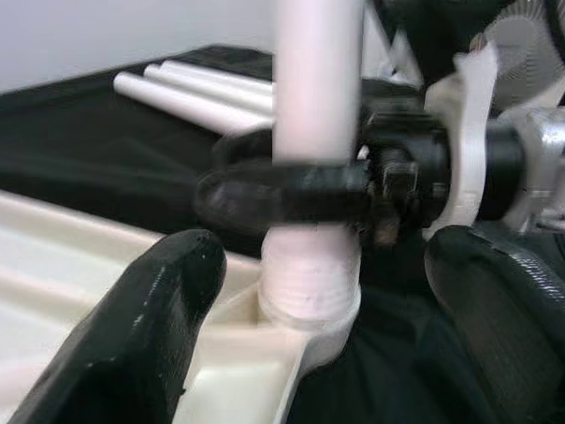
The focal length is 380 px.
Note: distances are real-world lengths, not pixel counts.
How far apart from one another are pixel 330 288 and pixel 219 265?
105mm

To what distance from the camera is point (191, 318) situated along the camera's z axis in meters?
0.078

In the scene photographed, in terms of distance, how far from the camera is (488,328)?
0.232 feet

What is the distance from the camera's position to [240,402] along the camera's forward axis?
0.570 ft

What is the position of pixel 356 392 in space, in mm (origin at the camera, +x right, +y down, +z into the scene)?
(39, 95, 198)

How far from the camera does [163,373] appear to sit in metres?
0.063

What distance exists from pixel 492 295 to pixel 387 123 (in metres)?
0.095

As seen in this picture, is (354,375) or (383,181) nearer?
(383,181)

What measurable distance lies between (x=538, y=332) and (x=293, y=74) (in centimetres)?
12.1

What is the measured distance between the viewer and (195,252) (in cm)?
8.4

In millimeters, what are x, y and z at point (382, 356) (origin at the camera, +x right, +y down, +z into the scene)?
(56, 81, 210)

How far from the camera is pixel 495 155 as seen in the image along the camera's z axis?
0.148 meters

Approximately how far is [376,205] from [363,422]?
0.115m

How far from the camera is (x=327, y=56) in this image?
14.3 centimetres

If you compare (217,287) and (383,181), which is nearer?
(217,287)

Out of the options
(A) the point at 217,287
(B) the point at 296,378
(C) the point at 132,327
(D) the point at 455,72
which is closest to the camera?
(C) the point at 132,327

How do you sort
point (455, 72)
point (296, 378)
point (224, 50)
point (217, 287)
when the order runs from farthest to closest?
point (224, 50), point (296, 378), point (455, 72), point (217, 287)

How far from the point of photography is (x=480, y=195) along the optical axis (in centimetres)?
14.2

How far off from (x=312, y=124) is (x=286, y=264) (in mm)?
71

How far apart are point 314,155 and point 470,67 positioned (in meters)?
0.064

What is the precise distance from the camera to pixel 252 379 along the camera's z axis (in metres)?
0.181

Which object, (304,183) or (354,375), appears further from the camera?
(354,375)

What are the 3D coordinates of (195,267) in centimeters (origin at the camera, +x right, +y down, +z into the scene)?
(-1.9, 1.2, 8.2)
